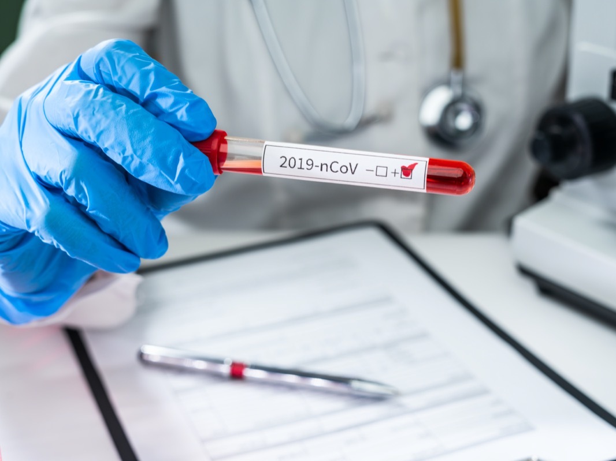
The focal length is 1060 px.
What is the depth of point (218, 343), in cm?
50.0
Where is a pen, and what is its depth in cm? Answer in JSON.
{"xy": [260, 371], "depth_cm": 47.2}
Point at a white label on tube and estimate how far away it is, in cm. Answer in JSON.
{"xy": [344, 167], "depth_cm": 39.6}
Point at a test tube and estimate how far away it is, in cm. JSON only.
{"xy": [336, 165], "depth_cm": 39.6}
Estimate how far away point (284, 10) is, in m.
0.61
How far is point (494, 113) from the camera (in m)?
0.65
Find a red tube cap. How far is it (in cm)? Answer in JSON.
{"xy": [214, 149], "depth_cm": 42.4}
